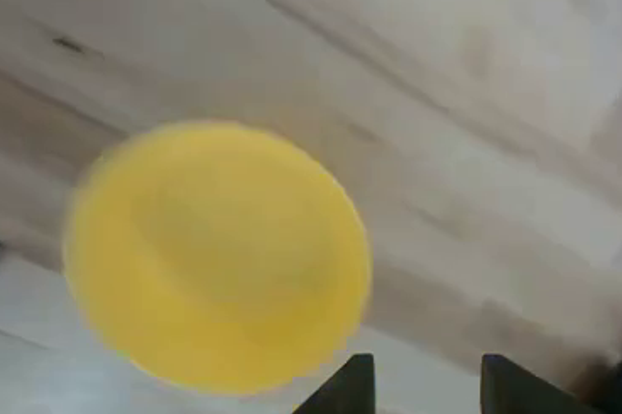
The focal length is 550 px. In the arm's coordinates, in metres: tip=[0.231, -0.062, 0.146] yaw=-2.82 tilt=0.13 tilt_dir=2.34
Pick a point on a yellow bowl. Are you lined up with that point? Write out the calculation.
Yellow bowl: pixel (217, 250)
Where the gripper would land: (379, 158)
Offset right in the picture ~ -0.077 m
Offset up in the picture ~ -0.042 m
Picture right, in the arm's axes = (cos(yaw), sin(yaw)) = (cos(-2.82), sin(-2.82)) = (-0.949, -0.316)
Picture up, in the arm's axes = (-sin(yaw), cos(yaw)) = (0.316, -0.949)
Move = offset right * picture right + offset up * picture up = -0.077 * (-0.949, -0.316) + (-0.042) * (0.316, -0.949) = (0.060, 0.064) m
Goal = tip + move = (0.231, -0.062) + (0.060, 0.064) = (0.291, 0.002) m
Distance to move = sqrt(0.060**2 + 0.064**2) = 0.088 m
Lined up (within 0.02 m)? 0.088 >= 0.02, so no
